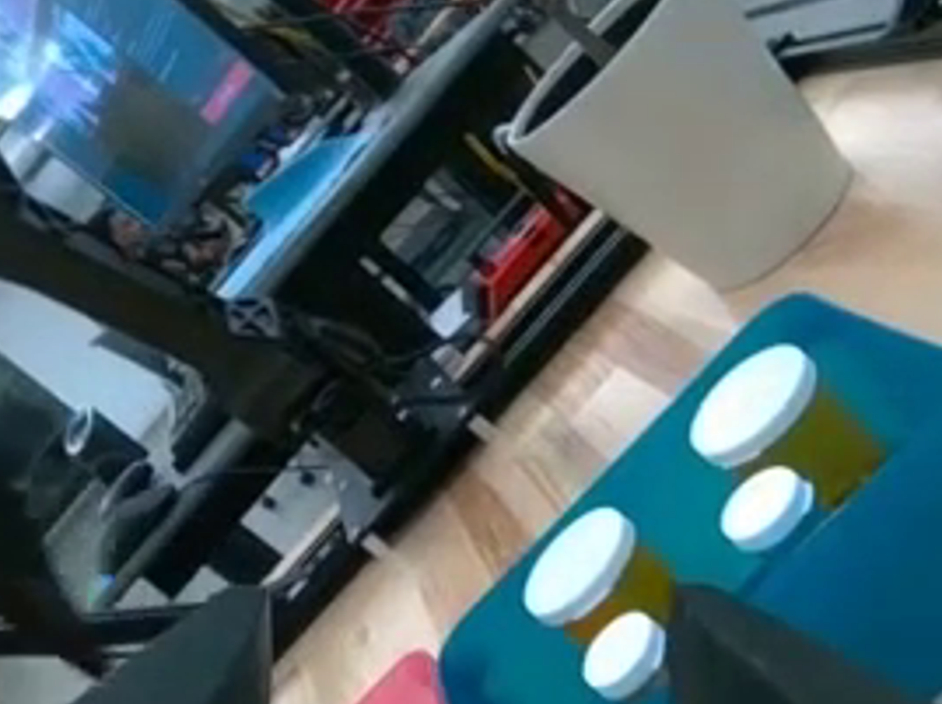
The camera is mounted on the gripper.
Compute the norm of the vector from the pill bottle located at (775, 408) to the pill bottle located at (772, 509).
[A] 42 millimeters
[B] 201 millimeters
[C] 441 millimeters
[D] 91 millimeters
[A]
